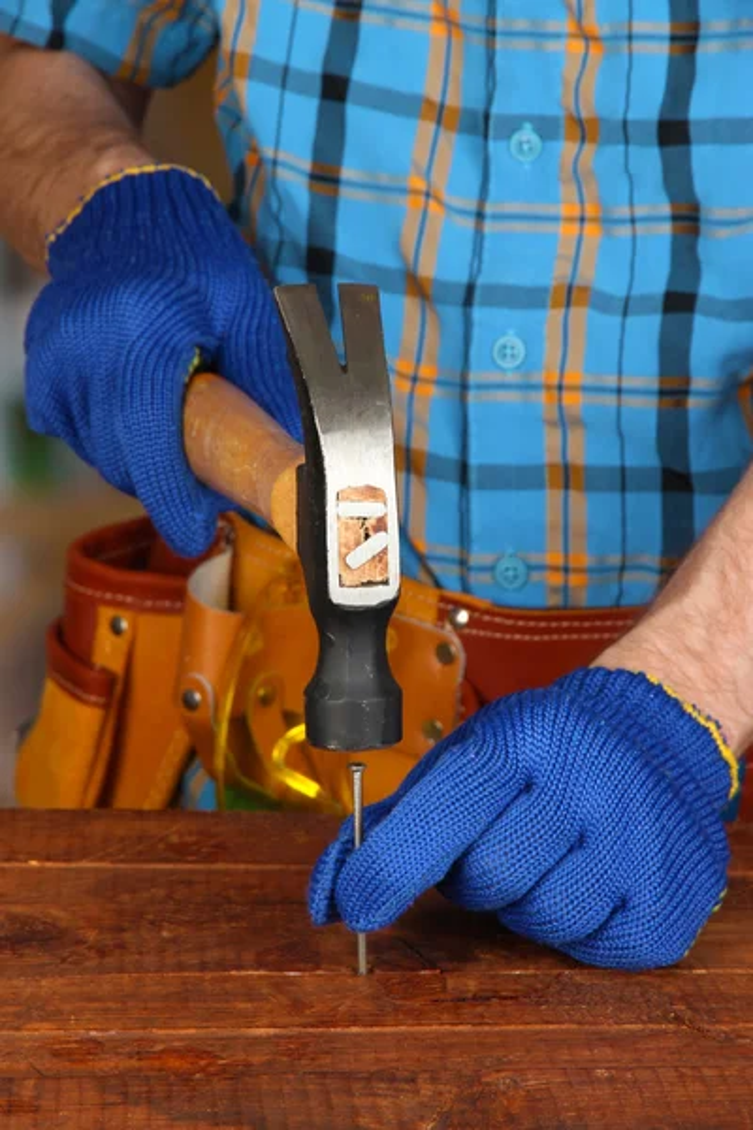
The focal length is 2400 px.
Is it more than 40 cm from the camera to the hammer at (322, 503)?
yes
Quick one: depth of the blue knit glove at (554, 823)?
Close to 67.0 cm.
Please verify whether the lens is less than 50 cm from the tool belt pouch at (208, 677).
no
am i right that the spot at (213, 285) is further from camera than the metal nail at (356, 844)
yes
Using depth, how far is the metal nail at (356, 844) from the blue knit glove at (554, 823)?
It comes to 5.8 cm.
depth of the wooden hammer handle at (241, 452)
Depth: 72.2 cm.
